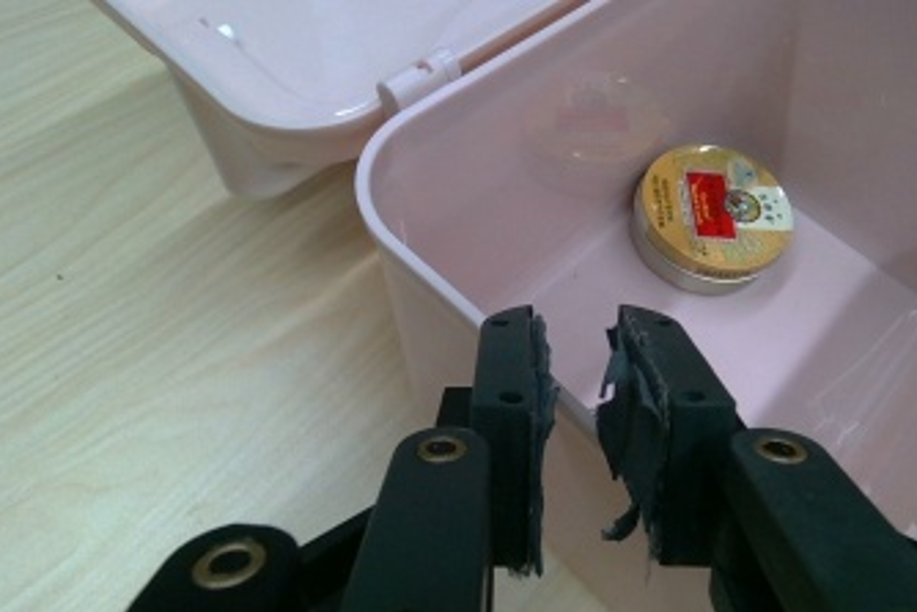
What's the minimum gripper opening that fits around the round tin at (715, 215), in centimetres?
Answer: 6.8
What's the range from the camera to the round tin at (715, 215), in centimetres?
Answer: 26.3
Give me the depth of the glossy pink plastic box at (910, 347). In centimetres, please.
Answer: 26.9
